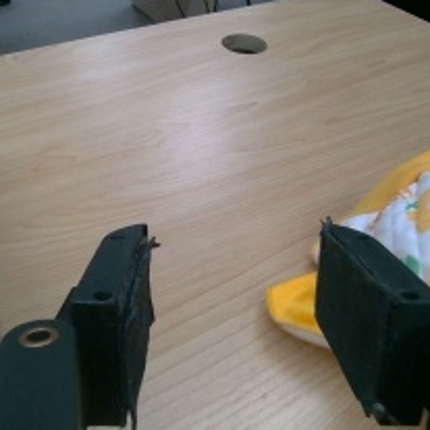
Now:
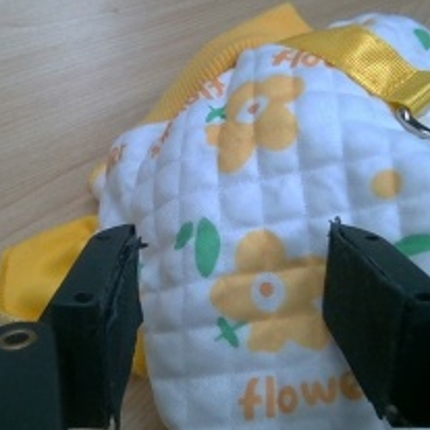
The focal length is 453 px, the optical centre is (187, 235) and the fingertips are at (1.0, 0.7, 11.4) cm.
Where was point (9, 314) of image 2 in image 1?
[279, 325]
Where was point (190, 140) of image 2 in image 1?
[397, 219]
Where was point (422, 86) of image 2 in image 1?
out of view
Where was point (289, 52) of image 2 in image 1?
out of view
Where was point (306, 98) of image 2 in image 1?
out of view
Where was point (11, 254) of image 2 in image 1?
[272, 291]
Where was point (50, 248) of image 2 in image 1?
[295, 288]
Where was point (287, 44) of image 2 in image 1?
out of view
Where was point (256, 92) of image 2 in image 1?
out of view
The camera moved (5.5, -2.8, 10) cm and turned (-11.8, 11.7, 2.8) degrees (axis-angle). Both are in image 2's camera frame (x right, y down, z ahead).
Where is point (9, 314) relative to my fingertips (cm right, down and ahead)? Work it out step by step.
In image 1: (279, 325)
Lens distortion: small
With the camera's turn undone = (279, 325) rotated by (11.8, -11.7, -2.8) degrees = (186, 227)
Parallax in x = 186 - 9 = 177 px
Pixels from centre = 186 - 187 = -1 px
Depth = (focal length * move right - pixels from centre * move ahead) / parallax = (453 * 5.5 - (-1) * 10) / 177 = (2491.5 - (-10)) / 177 = 2501.5 / 177 = 14.1 cm
Right of the camera = (x - centre x) * depth / focal length = (9 - 187) * 14.1 / 453 = -5.5 cm
Down from the camera = (y - centre y) * depth / focal length = (314 - 235) * 14.1 / 453 = 2.5 cm
Offset = (right, down, depth) - fingertips = (-5.5, 2.5, 14.1) - (1.0, 0.7, 11.4) = (-6.5, 1.8, 2.7) cm
Between the fingers? no
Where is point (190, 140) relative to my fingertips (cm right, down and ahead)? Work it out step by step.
In image 1: (397, 219)
Lens distortion: small
With the camera's turn undone = (397, 219) rotated by (11.8, -11.7, -2.8) degrees = (294, 120)
Parallax in x = 294 - 190 = 104 px
Pixels from centre = 294 - 187 = 107 px
Depth = (focal length * move right - pixels from centre * move ahead) / parallax = (453 * 5.5 - 107 * 10) / 104 = (2491.5 - 1070) / 104 = 1421.5 / 104 = 13.7 cm
Right of the camera = (x - centre x) * depth / focal length = (190 - 187) * 13.7 / 453 = 0.1 cm
Down from the camera = (y - centre y) * depth / focal length = (140 - 235) * 13.7 / 453 = -2.9 cm
Offset = (right, down, depth) - fingertips = (0.1, -2.9, 13.7) - (1.0, 0.7, 11.4) = (-0.9, -3.6, 2.3) cm
Between the fingers? no
